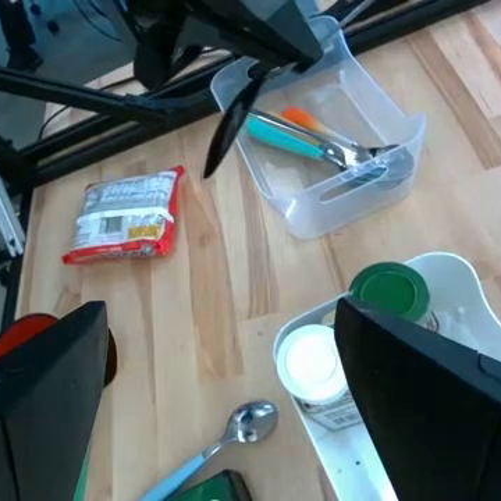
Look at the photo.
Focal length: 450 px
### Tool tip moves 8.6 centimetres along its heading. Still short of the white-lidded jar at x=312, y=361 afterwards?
yes

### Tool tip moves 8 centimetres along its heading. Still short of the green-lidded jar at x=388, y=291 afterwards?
yes

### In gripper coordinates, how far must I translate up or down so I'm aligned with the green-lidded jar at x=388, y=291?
down by 0.060 metres

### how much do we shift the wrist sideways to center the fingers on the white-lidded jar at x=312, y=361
right by 0.061 metres

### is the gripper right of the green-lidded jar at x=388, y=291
no

